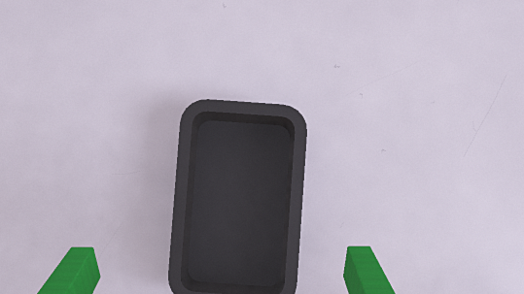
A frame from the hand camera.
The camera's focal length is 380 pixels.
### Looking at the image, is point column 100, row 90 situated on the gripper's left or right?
Looks like left.

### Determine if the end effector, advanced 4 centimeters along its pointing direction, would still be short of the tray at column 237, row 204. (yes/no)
yes

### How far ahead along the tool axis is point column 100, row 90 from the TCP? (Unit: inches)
4.6 inches in the pointing direction.

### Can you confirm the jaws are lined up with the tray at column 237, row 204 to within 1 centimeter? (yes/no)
no

